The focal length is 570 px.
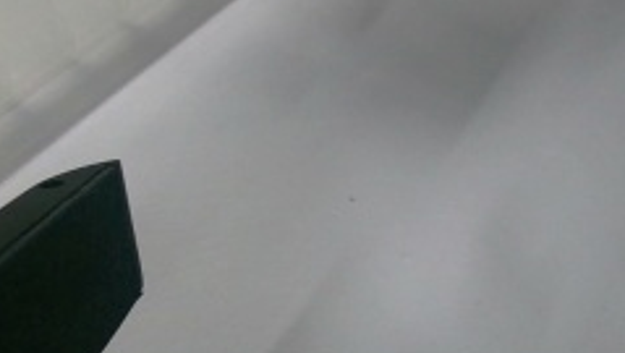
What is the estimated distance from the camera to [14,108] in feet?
0.63

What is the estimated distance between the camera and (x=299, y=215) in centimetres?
15.7

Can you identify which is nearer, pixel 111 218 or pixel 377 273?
pixel 111 218

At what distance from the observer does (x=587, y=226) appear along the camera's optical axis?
0.478 feet

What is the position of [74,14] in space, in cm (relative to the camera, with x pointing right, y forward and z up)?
(-7.7, 19.3, 5.3)

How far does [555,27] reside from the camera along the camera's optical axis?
0.20 meters

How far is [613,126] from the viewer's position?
16.5 cm

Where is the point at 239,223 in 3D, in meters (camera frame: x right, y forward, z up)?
(-0.020, 0.158, -0.013)

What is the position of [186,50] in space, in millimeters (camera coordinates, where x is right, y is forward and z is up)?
(-43, 204, 44)

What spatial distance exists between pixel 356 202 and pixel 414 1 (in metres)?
0.09

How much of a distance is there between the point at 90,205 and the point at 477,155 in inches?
4.46

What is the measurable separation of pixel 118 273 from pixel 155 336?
0.05 m

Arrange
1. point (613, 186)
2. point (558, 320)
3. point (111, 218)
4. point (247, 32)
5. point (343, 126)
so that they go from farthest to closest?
1. point (247, 32)
2. point (343, 126)
3. point (613, 186)
4. point (558, 320)
5. point (111, 218)

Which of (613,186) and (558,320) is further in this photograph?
(613,186)

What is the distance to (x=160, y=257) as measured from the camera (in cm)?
15.3

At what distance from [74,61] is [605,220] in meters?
0.18

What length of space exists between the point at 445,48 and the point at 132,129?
0.11 meters

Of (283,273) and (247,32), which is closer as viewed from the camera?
(283,273)

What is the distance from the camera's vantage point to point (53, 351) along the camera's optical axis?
7.5 centimetres

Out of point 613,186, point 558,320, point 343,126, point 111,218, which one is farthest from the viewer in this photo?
point 343,126

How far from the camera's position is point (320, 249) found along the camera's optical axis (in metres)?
0.15

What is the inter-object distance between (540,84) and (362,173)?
0.222 feet

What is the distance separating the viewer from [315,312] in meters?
0.14
